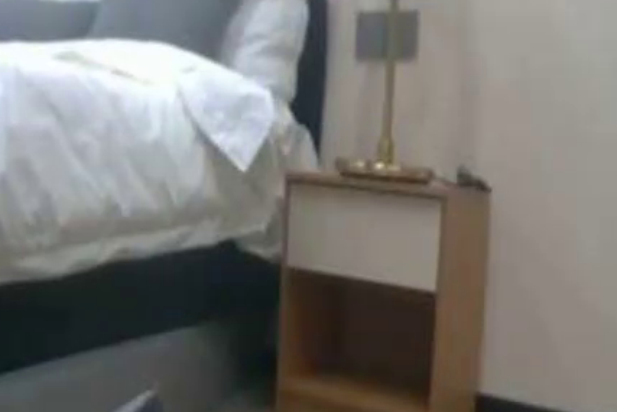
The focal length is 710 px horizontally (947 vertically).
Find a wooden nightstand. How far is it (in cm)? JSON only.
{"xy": [385, 272], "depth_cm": 153.1}
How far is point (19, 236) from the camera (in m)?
1.016
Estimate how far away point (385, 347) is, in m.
1.869
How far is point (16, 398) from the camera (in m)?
1.078
